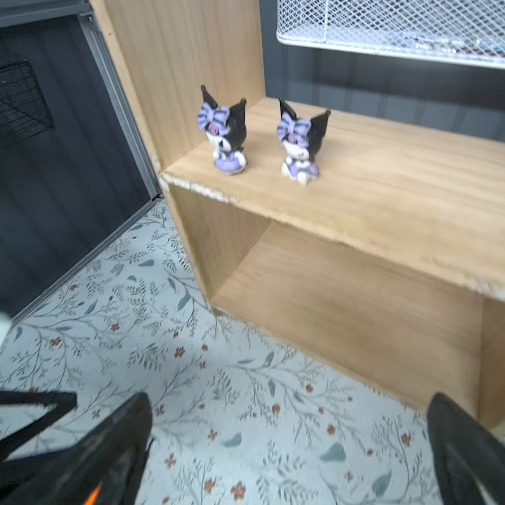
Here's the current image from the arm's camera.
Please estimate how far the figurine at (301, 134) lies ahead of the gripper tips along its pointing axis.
6.9 inches
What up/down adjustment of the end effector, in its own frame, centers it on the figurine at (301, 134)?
up by 2.4 inches
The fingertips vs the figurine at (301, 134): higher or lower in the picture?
lower
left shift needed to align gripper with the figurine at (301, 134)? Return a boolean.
false
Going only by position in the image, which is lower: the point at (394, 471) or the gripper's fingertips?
the point at (394, 471)
